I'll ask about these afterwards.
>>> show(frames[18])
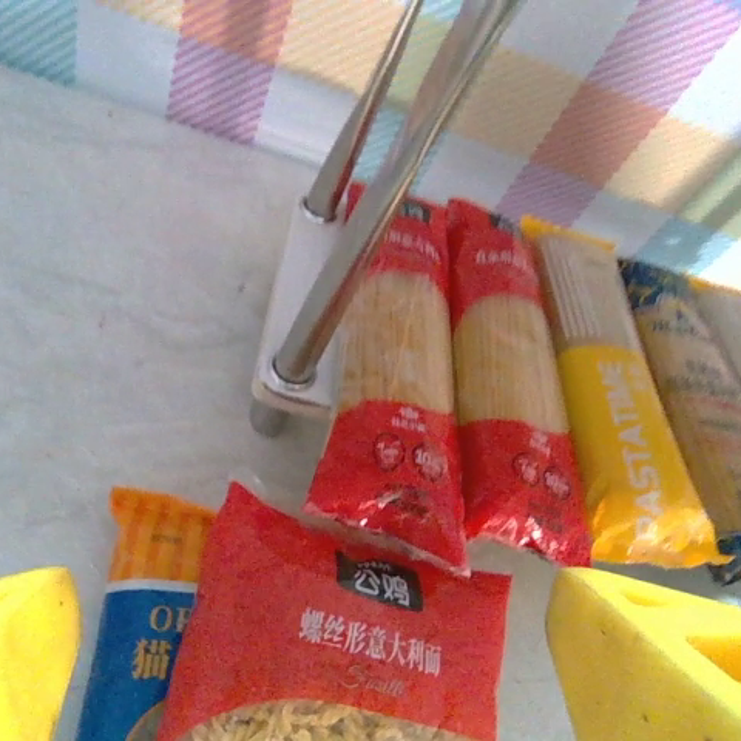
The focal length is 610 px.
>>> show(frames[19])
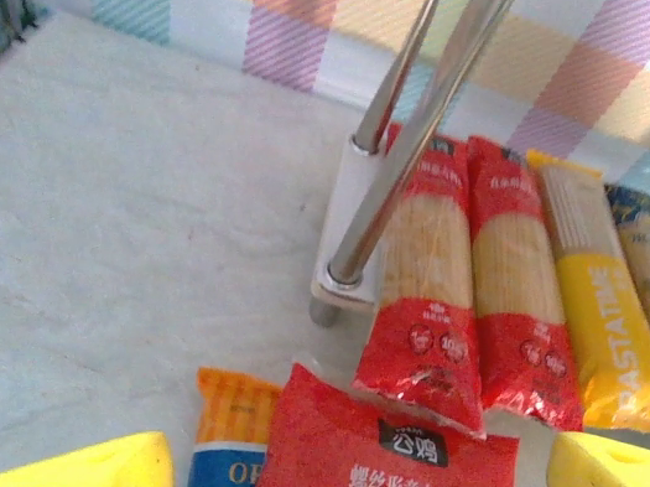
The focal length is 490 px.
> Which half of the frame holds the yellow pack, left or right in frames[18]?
right
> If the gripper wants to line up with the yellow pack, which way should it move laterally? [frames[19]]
right
